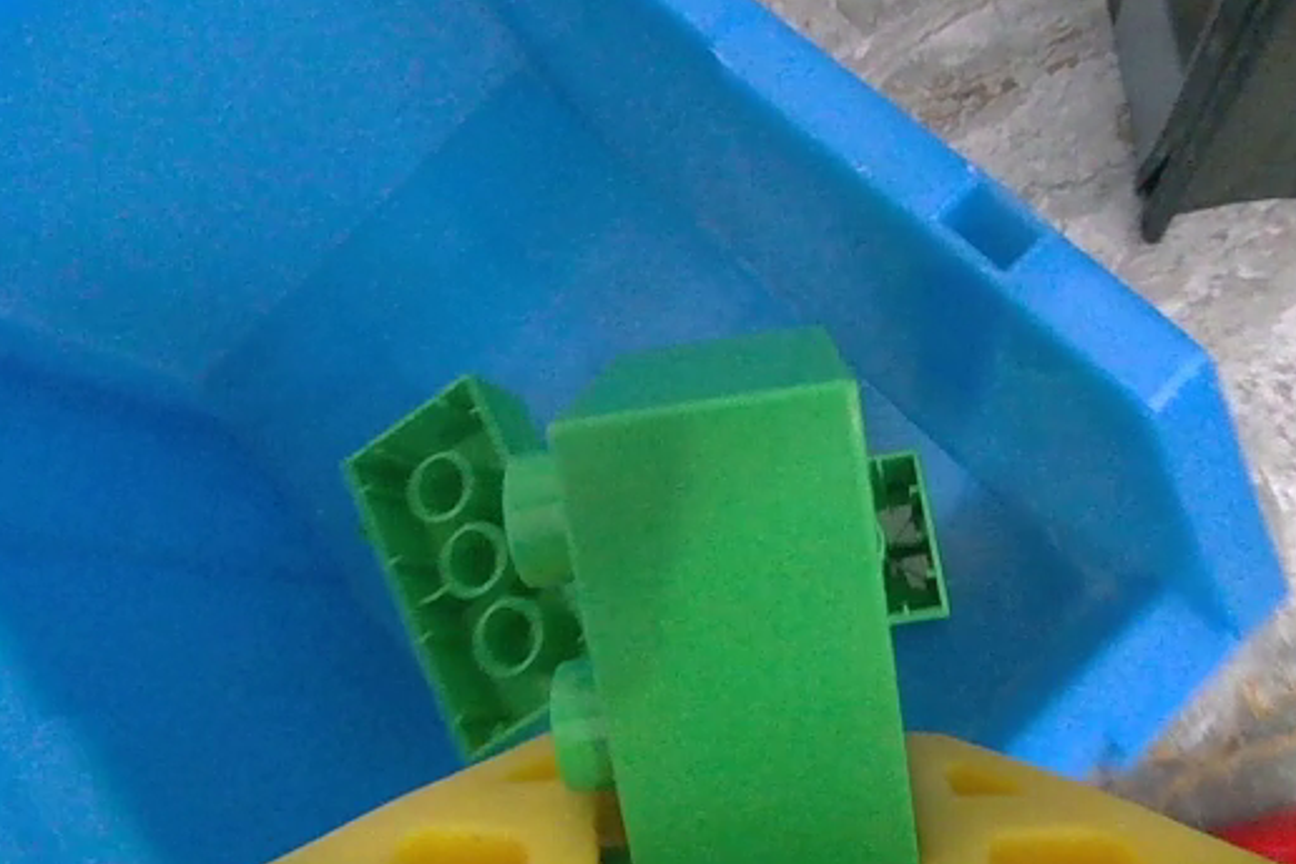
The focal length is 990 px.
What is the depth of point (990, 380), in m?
0.16
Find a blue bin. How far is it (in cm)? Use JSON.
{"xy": [209, 144], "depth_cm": 22.2}
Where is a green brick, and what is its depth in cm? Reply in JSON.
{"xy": [732, 646], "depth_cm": 6.3}
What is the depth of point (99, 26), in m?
0.19
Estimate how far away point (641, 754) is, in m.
0.07
